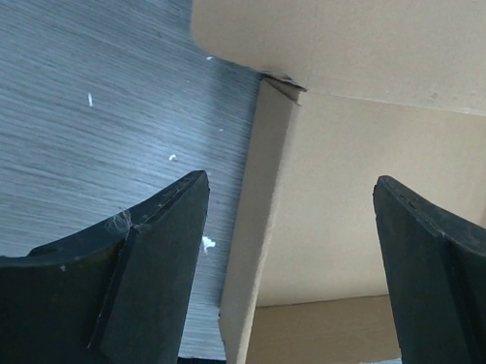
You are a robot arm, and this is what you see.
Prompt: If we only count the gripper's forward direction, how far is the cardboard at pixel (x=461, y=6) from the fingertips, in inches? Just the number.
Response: 4.3

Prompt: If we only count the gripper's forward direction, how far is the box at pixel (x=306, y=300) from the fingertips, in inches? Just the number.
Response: 0.4

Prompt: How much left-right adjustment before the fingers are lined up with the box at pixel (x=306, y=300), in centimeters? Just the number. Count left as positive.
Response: -1.3

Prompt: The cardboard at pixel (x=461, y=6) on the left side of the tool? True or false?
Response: false

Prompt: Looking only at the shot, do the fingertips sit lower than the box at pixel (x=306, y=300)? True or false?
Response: false

